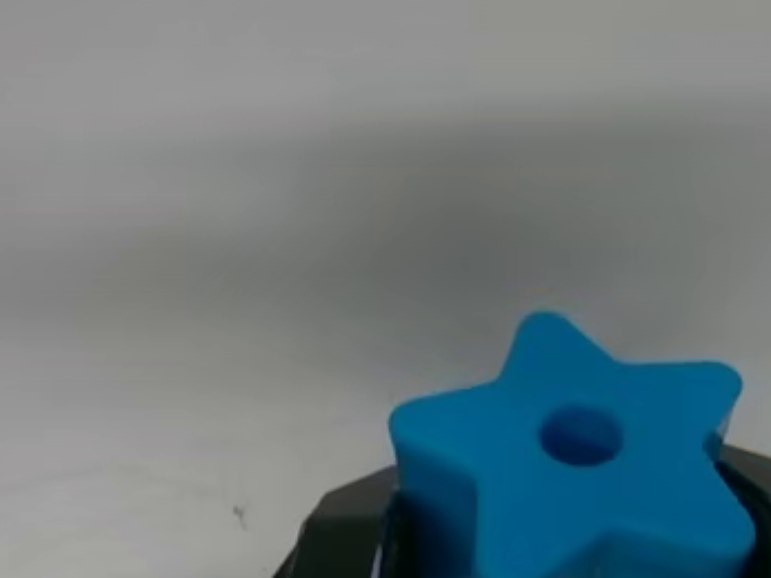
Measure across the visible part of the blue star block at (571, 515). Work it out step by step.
Real size ≈ 3.0 cm
Opposite edges: (420, 542), (726, 488)
Size in the image = sqrt((726 - 420)^2 + (542 - 488)^2) = 311 px
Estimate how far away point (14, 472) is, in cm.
11.0
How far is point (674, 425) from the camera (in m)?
0.082
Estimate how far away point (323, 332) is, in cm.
11.3
